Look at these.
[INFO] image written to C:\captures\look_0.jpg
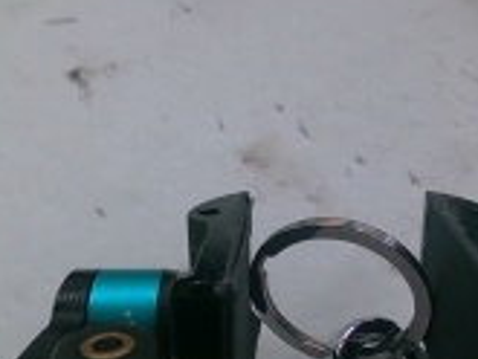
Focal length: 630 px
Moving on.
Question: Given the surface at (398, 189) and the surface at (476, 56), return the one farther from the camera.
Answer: The surface at (476, 56).

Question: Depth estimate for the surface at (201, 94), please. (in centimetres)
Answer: Approximately 16.7 cm.

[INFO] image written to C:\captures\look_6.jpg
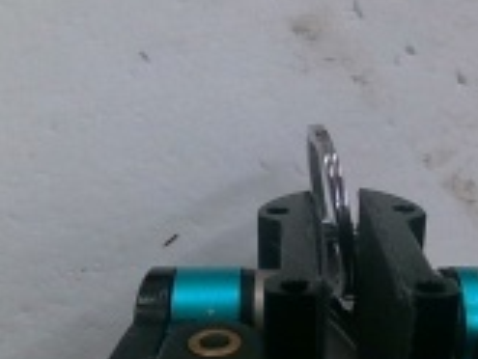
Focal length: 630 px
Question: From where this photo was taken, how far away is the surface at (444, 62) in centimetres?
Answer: Approximately 15.5 cm.

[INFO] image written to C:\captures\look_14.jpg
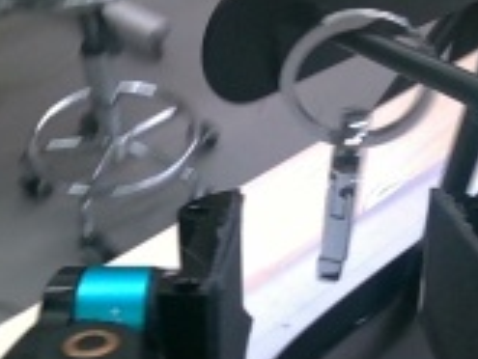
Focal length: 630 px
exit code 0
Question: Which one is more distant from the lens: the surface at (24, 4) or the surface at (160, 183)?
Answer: The surface at (160, 183).

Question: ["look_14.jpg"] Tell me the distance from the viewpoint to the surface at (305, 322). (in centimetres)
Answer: Approximately 24.8 cm.

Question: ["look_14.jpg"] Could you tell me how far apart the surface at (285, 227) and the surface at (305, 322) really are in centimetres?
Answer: Approximately 11.1 cm.

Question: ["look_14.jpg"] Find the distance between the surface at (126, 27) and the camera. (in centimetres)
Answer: Approximately 167.1 cm.

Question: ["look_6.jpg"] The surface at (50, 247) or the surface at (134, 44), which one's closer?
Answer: The surface at (50, 247).

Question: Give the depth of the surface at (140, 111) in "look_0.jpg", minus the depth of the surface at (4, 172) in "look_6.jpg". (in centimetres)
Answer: 4.0 cm.

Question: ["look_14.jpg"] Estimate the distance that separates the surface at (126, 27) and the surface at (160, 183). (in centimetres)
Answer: Approximately 57.6 cm.

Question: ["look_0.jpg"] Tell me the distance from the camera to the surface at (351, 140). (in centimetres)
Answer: Approximately 16.2 cm.

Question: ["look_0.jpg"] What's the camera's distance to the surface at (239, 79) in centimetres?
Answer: Approximately 17.3 cm.

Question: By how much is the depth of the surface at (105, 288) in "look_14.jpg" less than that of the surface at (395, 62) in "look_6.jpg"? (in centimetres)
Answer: 6.7 cm.

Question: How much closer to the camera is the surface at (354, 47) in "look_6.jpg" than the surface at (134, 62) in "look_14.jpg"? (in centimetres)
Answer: 148.0 cm.

